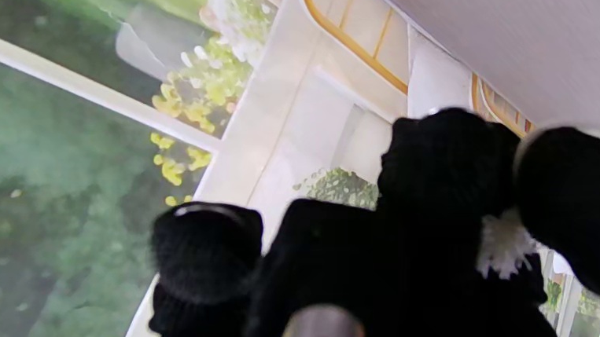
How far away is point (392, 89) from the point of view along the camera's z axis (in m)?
0.46

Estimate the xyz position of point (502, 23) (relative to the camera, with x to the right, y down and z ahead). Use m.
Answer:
(0.182, -0.132, 0.361)

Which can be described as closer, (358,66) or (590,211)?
(590,211)

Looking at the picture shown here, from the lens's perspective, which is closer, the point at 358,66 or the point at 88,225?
the point at 88,225

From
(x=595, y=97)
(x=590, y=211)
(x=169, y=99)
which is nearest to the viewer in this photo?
(x=590, y=211)

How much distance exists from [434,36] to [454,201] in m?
0.41

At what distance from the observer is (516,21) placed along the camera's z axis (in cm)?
35.0

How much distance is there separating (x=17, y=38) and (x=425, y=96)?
1.234 feet

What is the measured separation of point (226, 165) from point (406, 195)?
0.957 feet

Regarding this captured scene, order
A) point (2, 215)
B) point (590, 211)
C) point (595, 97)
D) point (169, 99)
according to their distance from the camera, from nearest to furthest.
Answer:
point (590, 211), point (2, 215), point (169, 99), point (595, 97)

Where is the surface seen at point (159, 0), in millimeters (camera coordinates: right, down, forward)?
(-101, -123, 323)

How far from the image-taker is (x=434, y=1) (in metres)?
0.38

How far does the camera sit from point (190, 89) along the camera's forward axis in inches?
13.30

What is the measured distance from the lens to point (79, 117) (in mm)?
299

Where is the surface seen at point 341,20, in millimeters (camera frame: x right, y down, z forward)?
(42, -147, 414)

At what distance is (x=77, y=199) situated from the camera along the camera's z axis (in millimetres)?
305

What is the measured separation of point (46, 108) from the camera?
0.29 m

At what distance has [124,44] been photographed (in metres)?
0.31

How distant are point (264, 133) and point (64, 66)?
0.15m

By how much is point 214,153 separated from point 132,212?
7.2cm

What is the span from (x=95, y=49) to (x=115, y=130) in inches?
2.14

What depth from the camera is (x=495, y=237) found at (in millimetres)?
86

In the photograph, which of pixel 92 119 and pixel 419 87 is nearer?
pixel 92 119
